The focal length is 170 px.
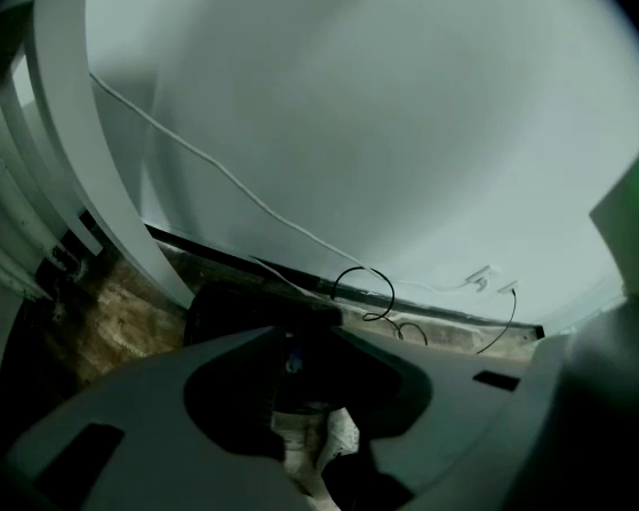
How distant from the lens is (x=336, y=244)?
0.41 metres

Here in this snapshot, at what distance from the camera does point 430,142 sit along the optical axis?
0.658 ft

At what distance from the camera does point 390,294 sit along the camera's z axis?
24.23 inches

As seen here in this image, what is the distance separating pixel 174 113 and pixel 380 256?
1.725 feet

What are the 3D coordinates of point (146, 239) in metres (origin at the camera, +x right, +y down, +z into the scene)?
(-0.287, -0.022, 0.211)

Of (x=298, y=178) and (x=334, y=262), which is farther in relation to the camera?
(x=334, y=262)

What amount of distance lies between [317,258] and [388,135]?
34.3 centimetres

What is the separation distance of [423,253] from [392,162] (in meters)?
0.26

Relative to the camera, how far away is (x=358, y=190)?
28.8cm

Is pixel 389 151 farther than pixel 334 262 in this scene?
No

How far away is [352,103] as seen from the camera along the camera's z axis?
0.17 metres

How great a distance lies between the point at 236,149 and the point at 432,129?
303 mm

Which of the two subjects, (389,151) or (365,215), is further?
(365,215)

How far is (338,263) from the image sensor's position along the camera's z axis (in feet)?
1.59

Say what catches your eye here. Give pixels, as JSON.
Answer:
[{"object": "trash bin", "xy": [237, 303]}]

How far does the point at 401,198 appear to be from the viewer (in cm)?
28.9

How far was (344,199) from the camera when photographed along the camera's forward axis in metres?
0.31

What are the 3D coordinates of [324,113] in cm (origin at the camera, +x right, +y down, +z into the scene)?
(0.9, -18.9, 19.0)
